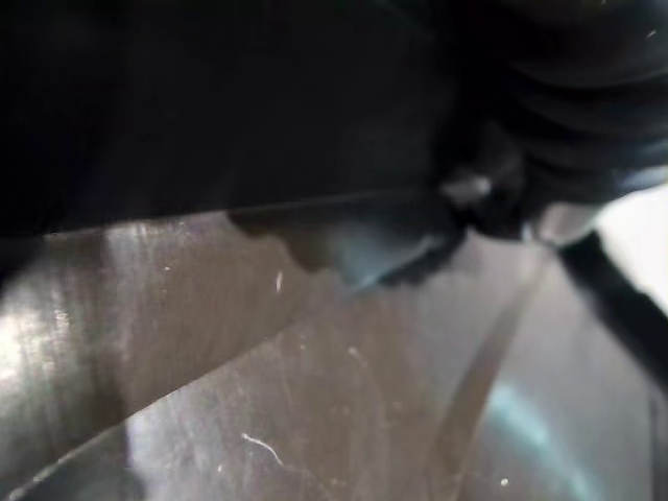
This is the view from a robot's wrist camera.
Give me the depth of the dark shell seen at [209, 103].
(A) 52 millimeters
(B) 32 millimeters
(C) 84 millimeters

A

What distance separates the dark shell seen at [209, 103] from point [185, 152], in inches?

0.4 inches.

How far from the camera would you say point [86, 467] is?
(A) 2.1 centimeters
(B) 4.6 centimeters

B

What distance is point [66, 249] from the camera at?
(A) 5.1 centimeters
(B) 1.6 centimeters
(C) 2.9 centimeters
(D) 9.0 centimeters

A

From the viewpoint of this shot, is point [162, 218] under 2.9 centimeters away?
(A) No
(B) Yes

A

